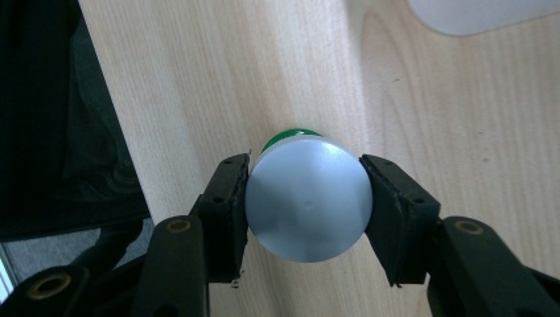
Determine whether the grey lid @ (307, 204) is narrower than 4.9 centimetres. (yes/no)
Yes.
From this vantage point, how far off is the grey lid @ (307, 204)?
About 3.1 inches from the camera.
